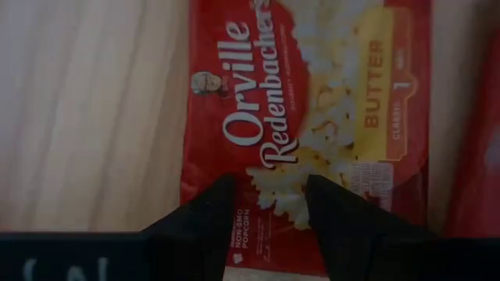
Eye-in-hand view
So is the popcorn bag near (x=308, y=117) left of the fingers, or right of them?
Right
